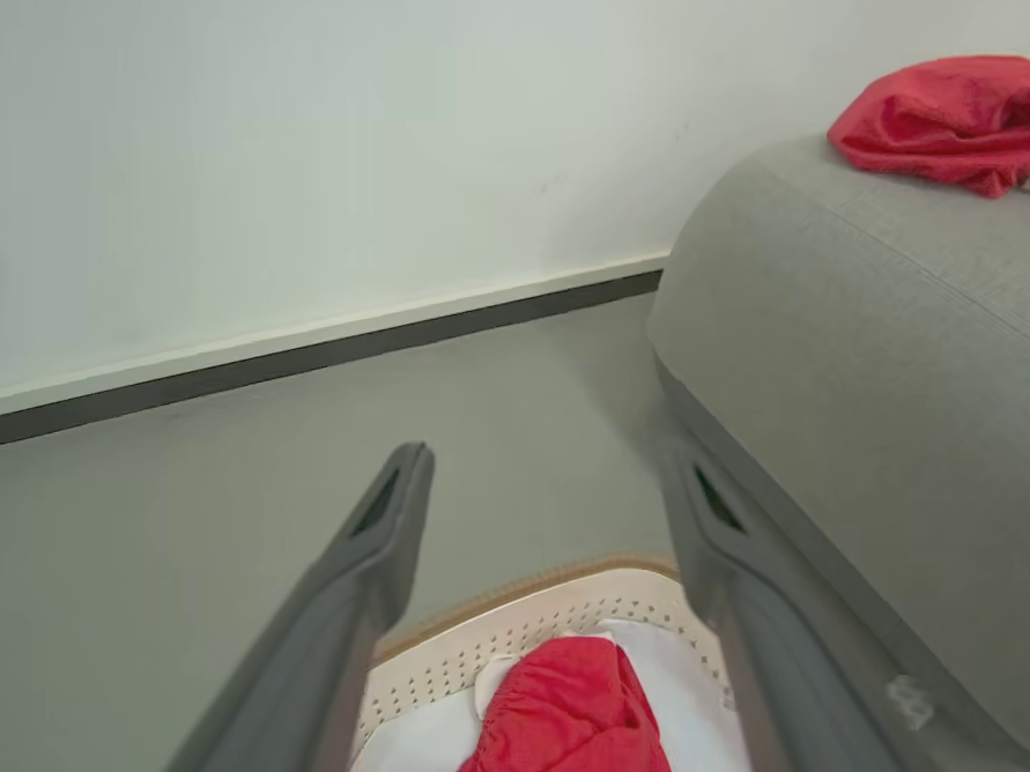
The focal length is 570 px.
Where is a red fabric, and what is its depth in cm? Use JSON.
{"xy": [964, 120], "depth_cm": 40.2}
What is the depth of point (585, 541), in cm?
59.1
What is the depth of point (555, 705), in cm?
38.5
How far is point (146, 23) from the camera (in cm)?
43.0
